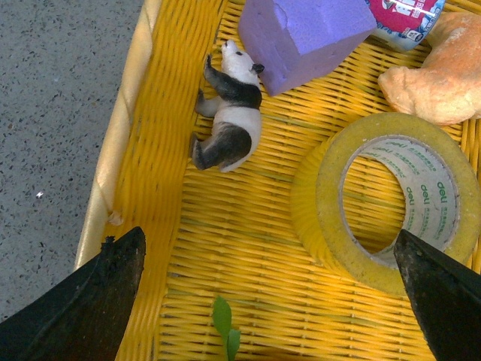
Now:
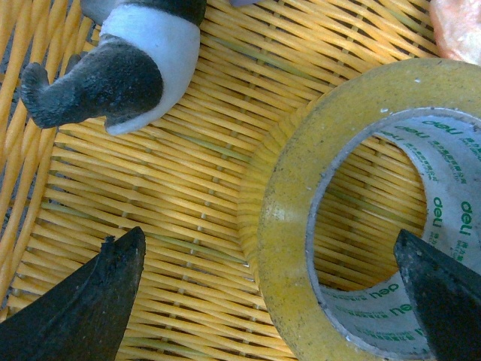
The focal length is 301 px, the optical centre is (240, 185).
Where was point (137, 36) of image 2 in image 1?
[238, 121]
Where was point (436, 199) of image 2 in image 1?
[407, 188]
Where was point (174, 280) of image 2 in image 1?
[259, 260]
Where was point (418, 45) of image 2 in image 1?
[377, 102]
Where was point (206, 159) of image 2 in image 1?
[267, 182]
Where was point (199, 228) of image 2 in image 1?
[269, 225]
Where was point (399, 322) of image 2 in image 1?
hidden
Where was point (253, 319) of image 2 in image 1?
[311, 280]
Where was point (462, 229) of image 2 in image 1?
[425, 201]
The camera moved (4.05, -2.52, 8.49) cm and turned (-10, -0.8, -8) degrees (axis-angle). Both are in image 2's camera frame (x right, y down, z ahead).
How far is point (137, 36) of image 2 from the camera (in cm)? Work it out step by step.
Match in image 1: (238, 121)
Lens distortion: small
With the camera's turn undone = (238, 121) rotated by (10, 0.8, 8) degrees = (255, 64)
Disparity in x = 255 - 137 = 118 px
Pixels from centre = 255 - 240 = 15 px
Depth = (focal length · move right - pixels from centre · move ahead) / disparity = (301 · 4.05 - 15 · 8.49) / 118 = (1219.05 - 127.35) / 118 = 1091.7 / 118 = 9.3 cm
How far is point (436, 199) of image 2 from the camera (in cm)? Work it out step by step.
Match in image 1: (407, 188)
Lens distortion: small
With the camera's turn undone = (407, 188) rotated by (10, 0.8, 8) degrees = (415, 159)
Disparity in y = 159 - 199 = -40 px
Pixels from centre = 159 - 185 = -26 px
Depth = (focal length · move down - pixels from centre · move ahead) / disparity = (301 · (-2.52) - (-26) · 8.49) / (-40) = (-758.52 - (-220.74)) / (-40) = -537.78 / (-40) = 13.4 cm
